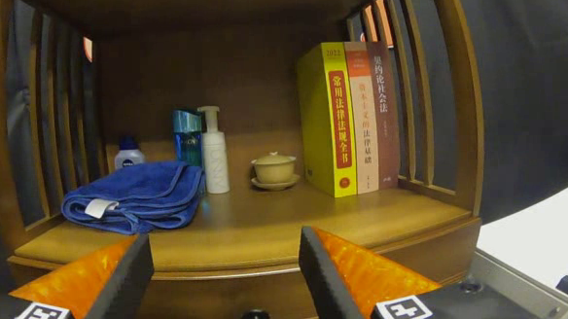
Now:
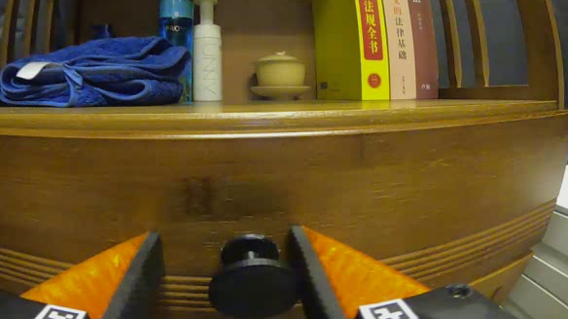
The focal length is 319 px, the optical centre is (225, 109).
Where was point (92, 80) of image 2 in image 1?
[144, 217]
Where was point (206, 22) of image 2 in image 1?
[212, 131]
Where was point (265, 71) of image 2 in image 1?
[261, 171]
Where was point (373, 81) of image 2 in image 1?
[344, 183]
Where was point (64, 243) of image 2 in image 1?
out of view
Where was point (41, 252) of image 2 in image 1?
out of view
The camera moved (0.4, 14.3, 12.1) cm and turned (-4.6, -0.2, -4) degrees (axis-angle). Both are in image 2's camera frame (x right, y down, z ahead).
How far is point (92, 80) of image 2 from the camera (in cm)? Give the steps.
In image 1: (144, 217)
Lens distortion: too large to triangulate
Estimated depth ≈ 24.9 cm
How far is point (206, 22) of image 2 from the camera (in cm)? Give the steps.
In image 1: (212, 131)
Lens distortion: too large to triangulate
Estimated depth ≈ 46.2 cm
